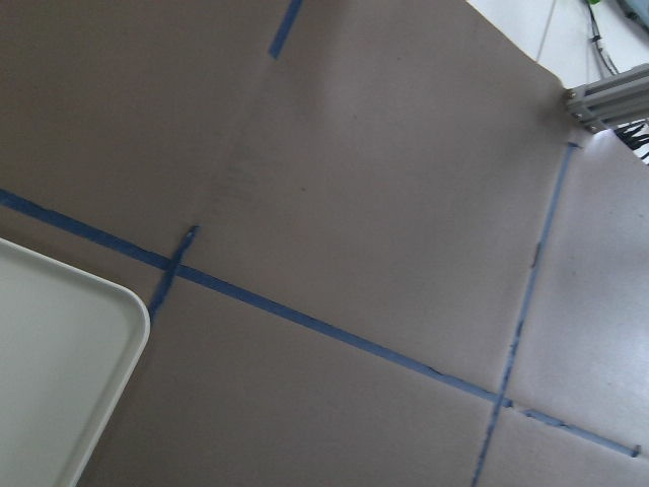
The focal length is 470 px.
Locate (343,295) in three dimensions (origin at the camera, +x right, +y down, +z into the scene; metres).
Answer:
(0.017, 0.047, 0.452)

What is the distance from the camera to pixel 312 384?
434 mm

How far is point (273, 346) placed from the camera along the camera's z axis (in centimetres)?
41.7

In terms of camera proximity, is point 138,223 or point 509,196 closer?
point 138,223

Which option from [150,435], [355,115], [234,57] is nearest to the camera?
[150,435]

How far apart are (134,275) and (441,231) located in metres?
0.31

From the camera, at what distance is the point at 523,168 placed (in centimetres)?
57.5

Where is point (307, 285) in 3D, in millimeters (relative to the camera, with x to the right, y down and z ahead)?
(-16, 36, 435)

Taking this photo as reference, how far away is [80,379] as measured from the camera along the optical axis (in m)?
0.34

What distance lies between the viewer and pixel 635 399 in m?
0.68

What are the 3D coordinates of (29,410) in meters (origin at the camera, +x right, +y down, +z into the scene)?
(-0.206, 0.115, 0.328)

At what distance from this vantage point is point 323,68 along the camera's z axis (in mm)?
450

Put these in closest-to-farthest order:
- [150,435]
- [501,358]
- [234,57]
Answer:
[150,435], [234,57], [501,358]

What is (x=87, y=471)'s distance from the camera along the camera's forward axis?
345 millimetres

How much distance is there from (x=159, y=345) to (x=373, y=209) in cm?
23.5

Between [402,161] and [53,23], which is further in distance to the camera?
[402,161]

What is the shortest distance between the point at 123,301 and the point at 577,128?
0.59 metres

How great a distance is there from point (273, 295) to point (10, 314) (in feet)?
0.64

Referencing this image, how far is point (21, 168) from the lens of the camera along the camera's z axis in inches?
13.08

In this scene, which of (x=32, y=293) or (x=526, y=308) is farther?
(x=526, y=308)

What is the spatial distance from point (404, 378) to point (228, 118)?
0.30 metres

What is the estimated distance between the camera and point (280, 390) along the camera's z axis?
418 millimetres

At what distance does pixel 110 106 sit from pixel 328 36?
213 millimetres
